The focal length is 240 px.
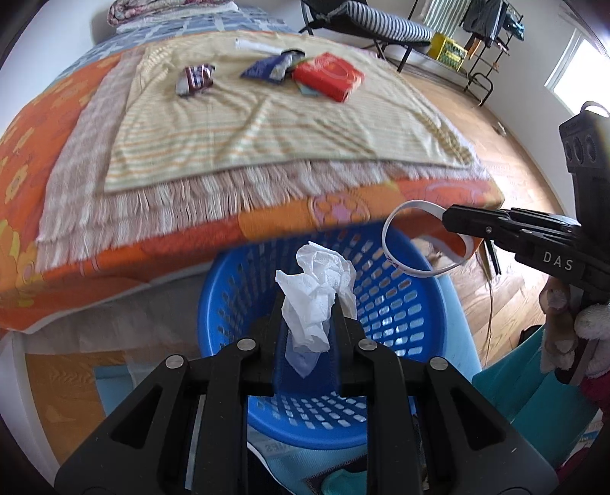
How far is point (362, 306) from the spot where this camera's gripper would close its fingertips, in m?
0.27

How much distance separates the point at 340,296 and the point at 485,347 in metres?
0.71

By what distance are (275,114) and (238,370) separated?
0.23 metres

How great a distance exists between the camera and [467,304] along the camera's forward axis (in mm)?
553

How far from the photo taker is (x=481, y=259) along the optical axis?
64.5cm

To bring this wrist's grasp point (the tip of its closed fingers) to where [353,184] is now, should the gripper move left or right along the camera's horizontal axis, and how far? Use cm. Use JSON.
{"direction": "right", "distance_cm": 4.3}

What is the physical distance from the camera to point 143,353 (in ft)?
1.08

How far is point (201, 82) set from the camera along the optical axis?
21.0cm

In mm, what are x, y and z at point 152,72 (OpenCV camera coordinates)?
(-237, -261, 233)

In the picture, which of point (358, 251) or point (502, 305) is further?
point (502, 305)

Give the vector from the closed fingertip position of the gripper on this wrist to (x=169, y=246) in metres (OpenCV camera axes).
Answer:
(-0.094, -0.031, 0.013)

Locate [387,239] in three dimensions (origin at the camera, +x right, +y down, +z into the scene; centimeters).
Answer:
(9.6, -0.1, 26.7)

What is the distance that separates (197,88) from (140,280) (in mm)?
237

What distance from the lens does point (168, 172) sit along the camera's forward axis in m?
0.16

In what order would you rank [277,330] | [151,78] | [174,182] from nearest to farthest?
[277,330]
[174,182]
[151,78]

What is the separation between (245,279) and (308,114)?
0.668 feet

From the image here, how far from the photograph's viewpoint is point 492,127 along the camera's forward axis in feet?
5.02

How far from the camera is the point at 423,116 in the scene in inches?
12.38

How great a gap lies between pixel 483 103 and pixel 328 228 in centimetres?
310.4

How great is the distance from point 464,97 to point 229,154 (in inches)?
110.03

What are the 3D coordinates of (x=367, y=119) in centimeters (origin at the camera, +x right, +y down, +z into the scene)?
(7.6, -15.2, 26.0)

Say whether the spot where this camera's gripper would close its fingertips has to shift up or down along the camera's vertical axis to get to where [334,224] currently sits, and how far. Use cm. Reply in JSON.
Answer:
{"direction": "up", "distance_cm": 4.8}

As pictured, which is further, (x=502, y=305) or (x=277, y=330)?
(x=502, y=305)

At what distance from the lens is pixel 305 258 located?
0.417 feet

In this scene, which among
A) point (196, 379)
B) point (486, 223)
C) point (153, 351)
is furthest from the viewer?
point (153, 351)

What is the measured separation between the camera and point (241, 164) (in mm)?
183

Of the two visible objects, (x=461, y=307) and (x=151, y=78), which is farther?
(x=461, y=307)
